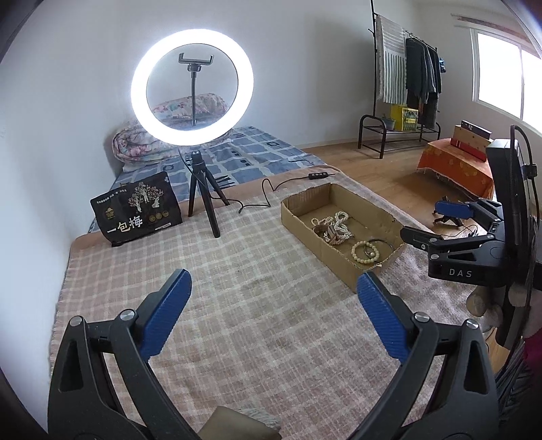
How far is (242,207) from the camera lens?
572mm

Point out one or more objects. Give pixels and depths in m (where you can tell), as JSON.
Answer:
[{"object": "necklace", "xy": [339, 220]}, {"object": "box", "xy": [315, 244], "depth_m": 0.393}]

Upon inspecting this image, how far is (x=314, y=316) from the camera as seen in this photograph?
0.990 feet

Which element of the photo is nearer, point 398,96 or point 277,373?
point 277,373

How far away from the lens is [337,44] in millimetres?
1483

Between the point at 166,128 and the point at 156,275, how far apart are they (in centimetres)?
31.1

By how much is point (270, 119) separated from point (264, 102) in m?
0.168

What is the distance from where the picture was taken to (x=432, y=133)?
7.429 ft

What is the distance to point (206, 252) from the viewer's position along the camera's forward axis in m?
0.440

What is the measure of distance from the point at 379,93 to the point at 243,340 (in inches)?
85.13

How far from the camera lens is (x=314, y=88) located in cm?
168.6

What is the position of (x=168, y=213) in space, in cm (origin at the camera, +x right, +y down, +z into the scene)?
(-27.3, 0.0, 50.0)

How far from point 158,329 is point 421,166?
194.0 cm

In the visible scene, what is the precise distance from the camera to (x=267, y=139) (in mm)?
1238

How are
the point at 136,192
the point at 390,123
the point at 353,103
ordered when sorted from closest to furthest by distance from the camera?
the point at 136,192, the point at 390,123, the point at 353,103

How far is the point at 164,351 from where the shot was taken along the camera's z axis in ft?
0.810

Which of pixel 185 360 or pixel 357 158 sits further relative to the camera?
pixel 357 158

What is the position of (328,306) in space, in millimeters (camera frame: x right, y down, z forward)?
(94, 156, 315)
